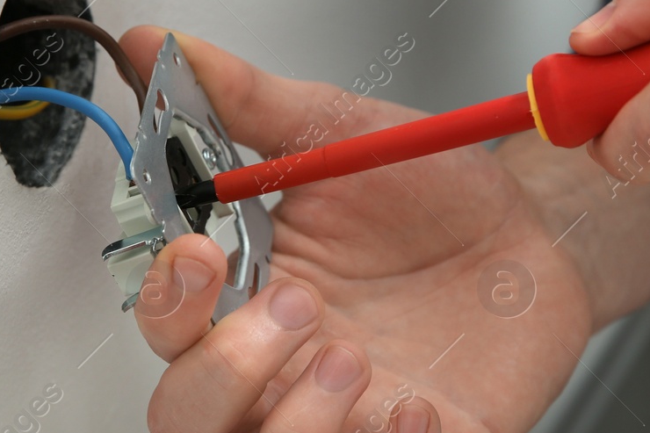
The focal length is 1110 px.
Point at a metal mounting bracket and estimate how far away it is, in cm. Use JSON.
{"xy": [159, 186], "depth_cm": 27.5}
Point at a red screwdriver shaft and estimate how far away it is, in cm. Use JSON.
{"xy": [378, 147], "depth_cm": 28.4}
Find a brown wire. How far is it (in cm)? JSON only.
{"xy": [85, 31], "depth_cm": 29.0}
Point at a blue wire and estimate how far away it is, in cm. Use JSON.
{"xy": [75, 104], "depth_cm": 28.0}
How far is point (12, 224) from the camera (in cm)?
28.9
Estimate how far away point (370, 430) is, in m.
0.338
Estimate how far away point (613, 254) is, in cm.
43.5
